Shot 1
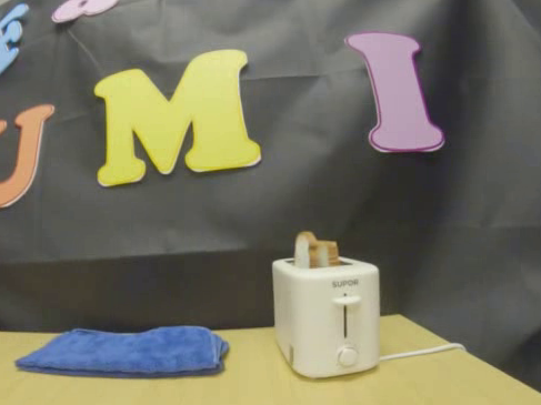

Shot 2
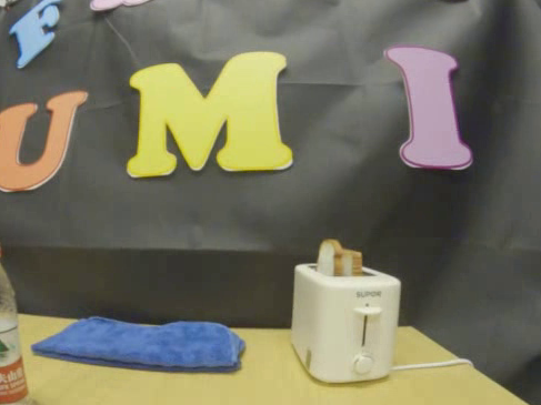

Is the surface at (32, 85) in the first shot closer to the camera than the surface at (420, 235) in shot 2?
No
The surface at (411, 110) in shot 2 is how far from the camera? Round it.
About 63 centimeters
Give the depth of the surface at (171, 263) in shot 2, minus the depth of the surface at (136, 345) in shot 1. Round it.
17 centimeters
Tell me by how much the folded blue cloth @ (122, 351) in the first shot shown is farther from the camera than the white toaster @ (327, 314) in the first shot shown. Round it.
About 7 centimeters
